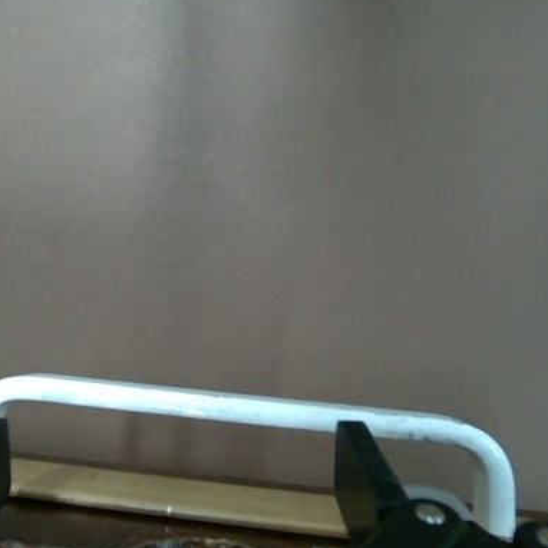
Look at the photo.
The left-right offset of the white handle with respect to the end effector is 103 mm to the right.
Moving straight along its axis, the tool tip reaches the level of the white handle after 12 mm.
